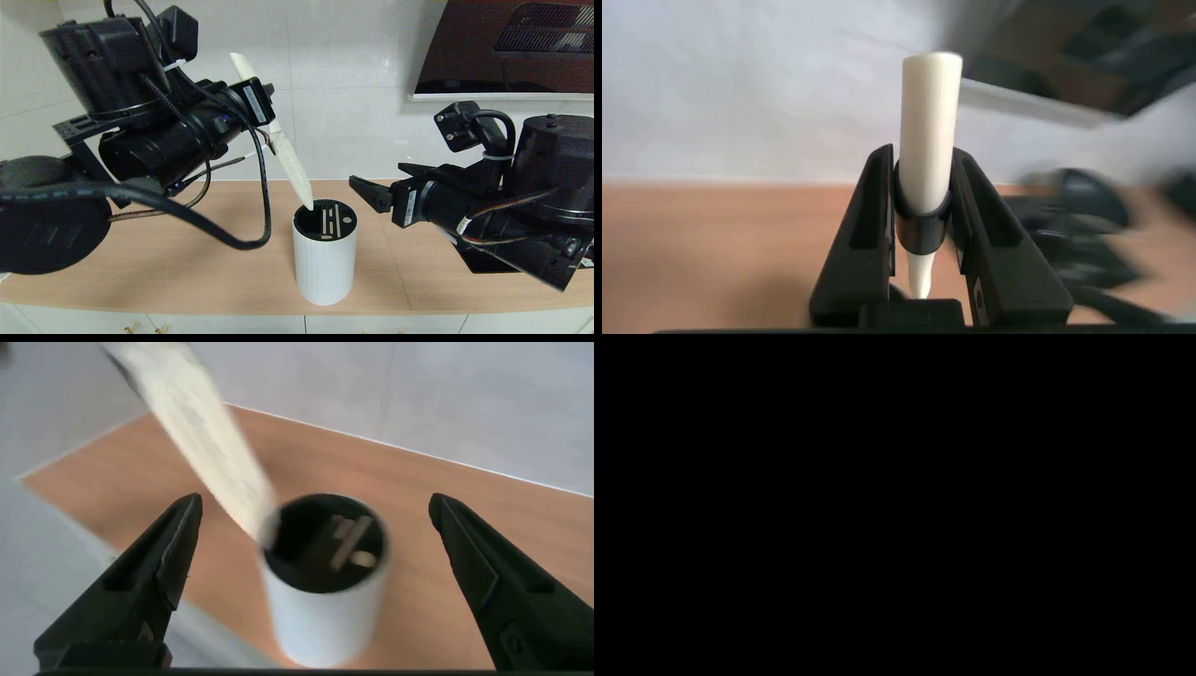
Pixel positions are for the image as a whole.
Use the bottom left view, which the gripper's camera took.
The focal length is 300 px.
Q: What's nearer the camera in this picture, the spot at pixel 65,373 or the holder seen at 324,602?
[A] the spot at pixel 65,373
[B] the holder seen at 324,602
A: B
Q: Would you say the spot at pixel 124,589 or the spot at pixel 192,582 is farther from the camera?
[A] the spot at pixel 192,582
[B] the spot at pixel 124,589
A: A
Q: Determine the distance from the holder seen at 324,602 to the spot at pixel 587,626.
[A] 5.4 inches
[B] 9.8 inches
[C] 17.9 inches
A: B
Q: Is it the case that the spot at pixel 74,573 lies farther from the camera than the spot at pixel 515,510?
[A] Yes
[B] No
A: A
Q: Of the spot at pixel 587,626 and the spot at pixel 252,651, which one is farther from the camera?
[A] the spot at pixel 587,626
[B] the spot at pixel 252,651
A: B
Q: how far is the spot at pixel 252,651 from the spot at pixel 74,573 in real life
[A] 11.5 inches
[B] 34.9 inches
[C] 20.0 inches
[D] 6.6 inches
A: B
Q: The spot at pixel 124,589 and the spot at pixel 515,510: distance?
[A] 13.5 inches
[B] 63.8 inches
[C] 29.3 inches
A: C
